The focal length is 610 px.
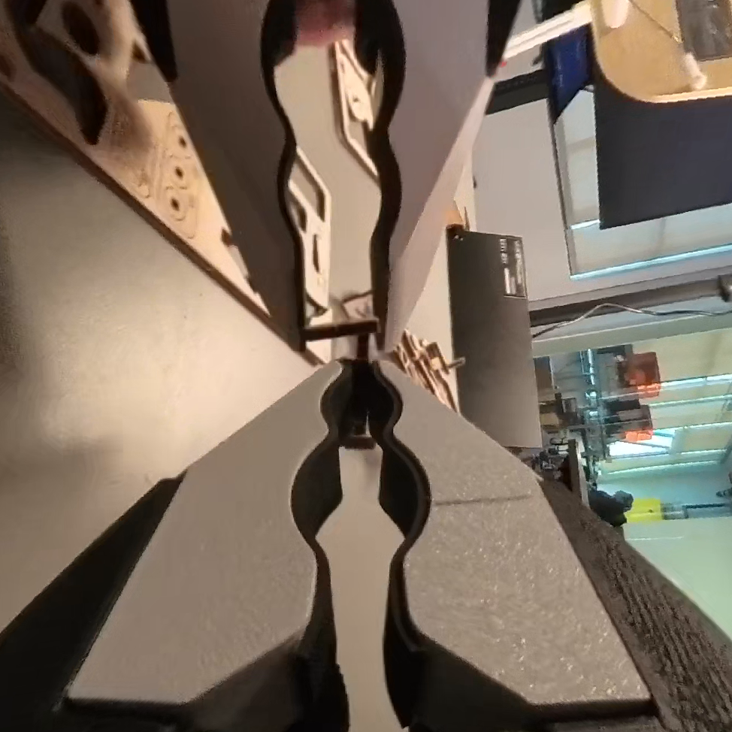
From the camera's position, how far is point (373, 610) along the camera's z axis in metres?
0.276

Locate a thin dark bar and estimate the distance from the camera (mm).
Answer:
[337,328], 149 mm

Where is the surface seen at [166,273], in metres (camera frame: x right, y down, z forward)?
(-0.057, -0.024, 0.175)

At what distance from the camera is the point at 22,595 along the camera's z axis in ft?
0.373

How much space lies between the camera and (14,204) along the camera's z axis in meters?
0.131

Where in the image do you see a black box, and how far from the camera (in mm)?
[489, 322], 661 mm

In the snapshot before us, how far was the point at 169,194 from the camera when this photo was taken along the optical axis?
179mm

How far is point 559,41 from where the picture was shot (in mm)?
1551

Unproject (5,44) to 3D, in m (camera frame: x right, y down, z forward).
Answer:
(-0.077, -0.067, 0.137)

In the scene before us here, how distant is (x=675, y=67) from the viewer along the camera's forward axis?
1.591 feet

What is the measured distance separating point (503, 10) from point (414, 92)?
0.025m

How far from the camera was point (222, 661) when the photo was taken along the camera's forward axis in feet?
0.214

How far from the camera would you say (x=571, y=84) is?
168.7cm
